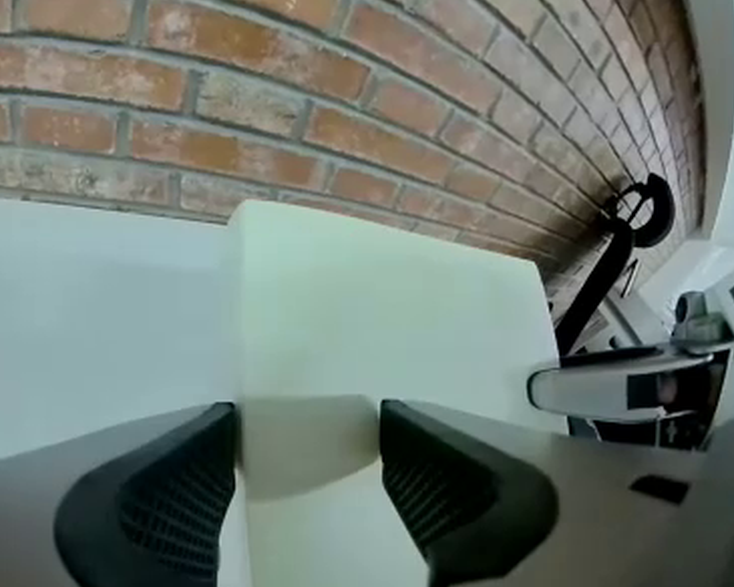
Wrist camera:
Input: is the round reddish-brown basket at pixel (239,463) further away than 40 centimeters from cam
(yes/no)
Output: I can't tell, because I don't see any round reddish-brown basket.
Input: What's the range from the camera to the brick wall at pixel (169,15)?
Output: approximately 16.2 centimeters
